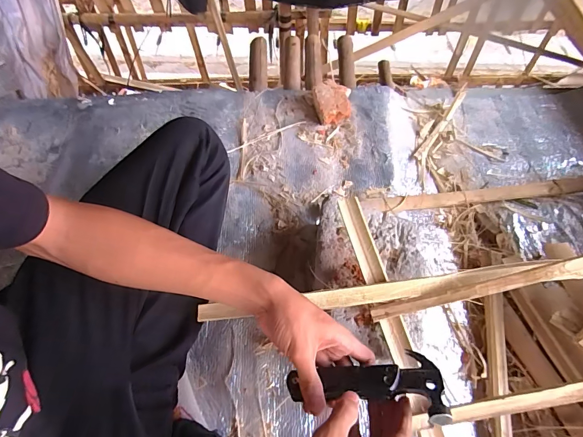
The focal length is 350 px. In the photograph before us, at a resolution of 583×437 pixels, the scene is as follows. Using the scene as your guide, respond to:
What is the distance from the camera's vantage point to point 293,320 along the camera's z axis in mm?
366

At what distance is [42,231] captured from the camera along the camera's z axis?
1.097ft

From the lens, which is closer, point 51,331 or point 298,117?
point 51,331

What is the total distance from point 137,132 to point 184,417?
1.745 ft

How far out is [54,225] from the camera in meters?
0.34

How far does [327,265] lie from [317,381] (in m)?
0.17

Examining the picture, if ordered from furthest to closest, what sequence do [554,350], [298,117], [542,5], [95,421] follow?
[542,5] → [298,117] → [554,350] → [95,421]

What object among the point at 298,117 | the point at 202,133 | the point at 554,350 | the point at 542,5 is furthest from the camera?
the point at 542,5

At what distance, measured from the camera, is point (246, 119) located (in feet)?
2.40

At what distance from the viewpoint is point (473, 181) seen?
27.78 inches

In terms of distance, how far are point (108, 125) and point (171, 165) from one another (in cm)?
34.7

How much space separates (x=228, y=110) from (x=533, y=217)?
0.62 metres

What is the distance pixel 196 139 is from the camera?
0.47 meters

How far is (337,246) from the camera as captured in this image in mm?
499

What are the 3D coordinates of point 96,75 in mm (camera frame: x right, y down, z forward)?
(-799, -586, 1413)

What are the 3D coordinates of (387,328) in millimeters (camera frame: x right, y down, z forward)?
(114, 131, 429)

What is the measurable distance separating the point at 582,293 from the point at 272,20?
1.14m

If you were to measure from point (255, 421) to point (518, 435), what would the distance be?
35.9cm

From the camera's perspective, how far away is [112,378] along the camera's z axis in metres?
0.37

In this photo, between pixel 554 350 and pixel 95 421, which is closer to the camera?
pixel 95 421

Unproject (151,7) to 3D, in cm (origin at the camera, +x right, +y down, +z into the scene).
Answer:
(-47.3, -71.1, 116.9)

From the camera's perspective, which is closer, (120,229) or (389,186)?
(120,229)

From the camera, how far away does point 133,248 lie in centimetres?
36.5
